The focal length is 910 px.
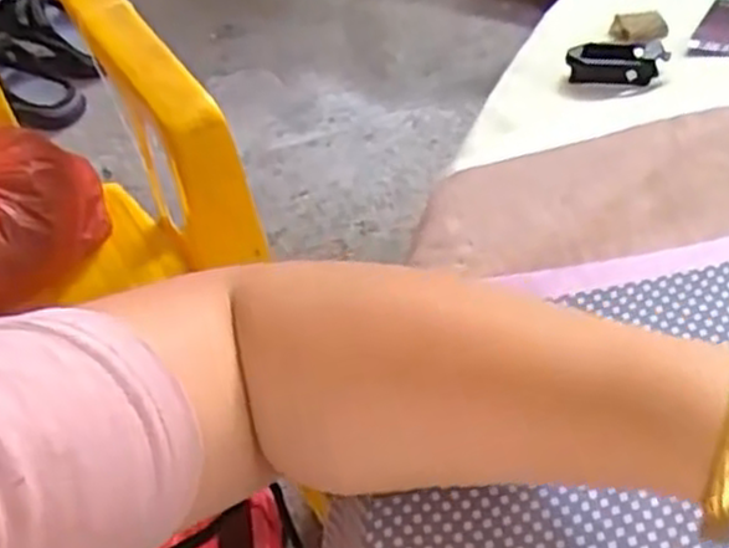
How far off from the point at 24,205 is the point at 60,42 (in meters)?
1.173

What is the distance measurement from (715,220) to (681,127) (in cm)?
5.4

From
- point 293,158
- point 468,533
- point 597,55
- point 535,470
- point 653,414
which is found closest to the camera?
point 653,414

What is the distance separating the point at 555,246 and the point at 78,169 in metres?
0.755

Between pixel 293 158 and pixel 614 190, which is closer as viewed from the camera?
pixel 614 190

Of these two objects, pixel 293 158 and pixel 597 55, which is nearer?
pixel 597 55

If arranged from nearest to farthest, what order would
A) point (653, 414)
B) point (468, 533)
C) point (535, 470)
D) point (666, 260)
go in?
point (653, 414) → point (535, 470) → point (468, 533) → point (666, 260)

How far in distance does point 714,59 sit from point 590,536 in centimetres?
25.9

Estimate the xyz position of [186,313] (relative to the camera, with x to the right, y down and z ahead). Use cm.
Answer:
(-6.1, 1.4, 32.8)

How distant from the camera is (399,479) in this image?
30.4 centimetres

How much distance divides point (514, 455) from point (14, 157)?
0.829 meters

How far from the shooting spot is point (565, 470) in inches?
10.41

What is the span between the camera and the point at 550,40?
47.1cm

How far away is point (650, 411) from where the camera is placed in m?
0.240

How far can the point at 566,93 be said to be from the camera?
45.5cm

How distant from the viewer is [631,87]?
0.440 m

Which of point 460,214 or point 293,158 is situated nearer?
point 460,214

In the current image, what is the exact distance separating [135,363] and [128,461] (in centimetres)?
3.1

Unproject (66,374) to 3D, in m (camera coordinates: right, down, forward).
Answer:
(-0.086, 0.029, 0.276)

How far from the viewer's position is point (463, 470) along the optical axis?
289 millimetres

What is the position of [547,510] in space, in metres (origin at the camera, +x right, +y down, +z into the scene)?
(0.062, 0.081, 0.306)

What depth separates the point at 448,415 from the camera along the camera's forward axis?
278mm

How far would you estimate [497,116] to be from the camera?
0.446m
